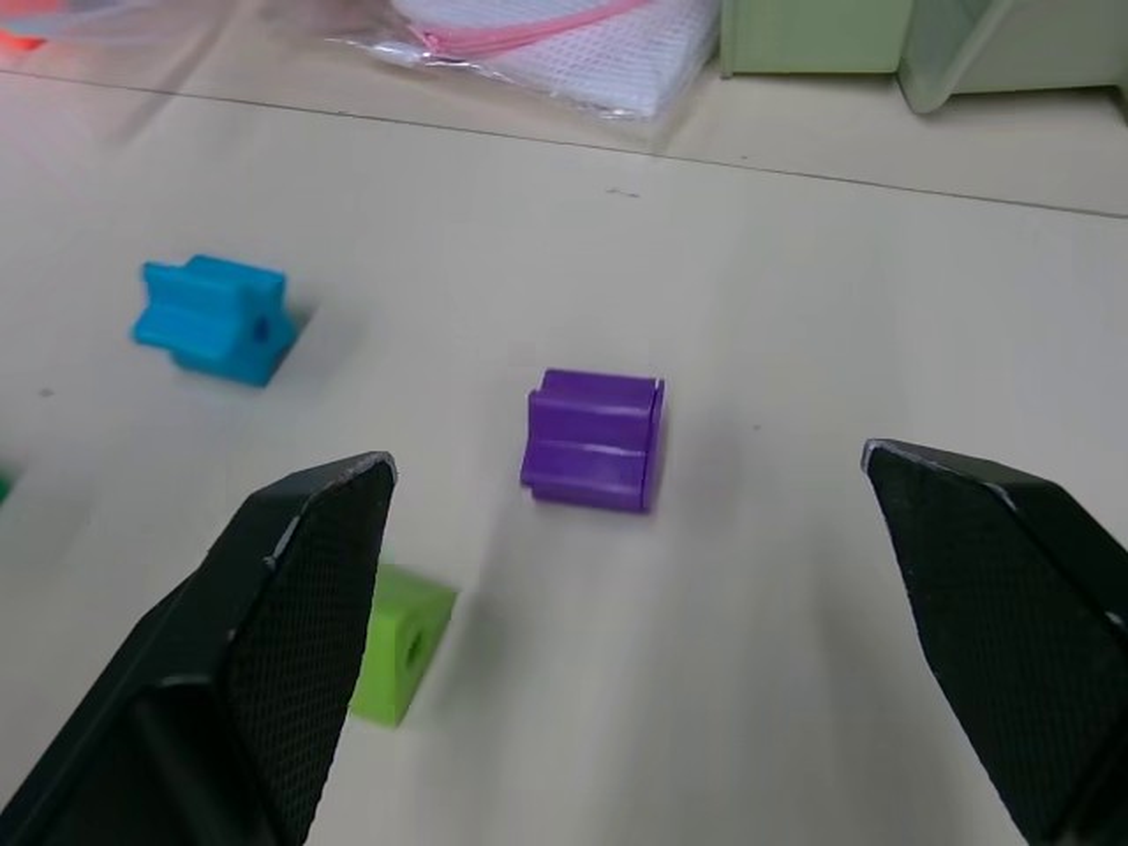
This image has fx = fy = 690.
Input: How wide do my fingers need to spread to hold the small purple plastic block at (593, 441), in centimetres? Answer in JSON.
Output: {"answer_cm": 3.1}
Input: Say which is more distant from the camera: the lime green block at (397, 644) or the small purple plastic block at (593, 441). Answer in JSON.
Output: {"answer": "small purple plastic block"}
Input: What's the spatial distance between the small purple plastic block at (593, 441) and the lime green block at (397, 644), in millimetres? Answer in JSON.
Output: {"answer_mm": 61}
